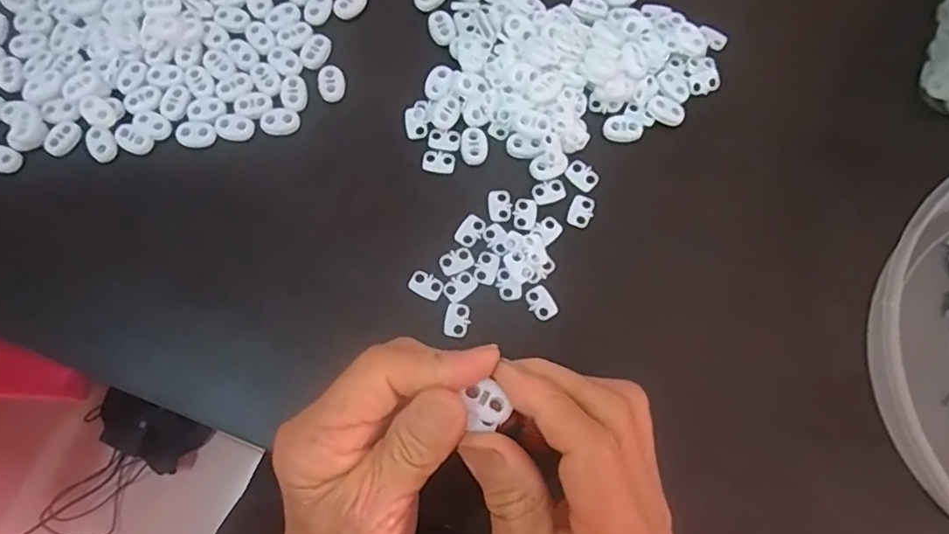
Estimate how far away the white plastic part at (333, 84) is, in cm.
34.9
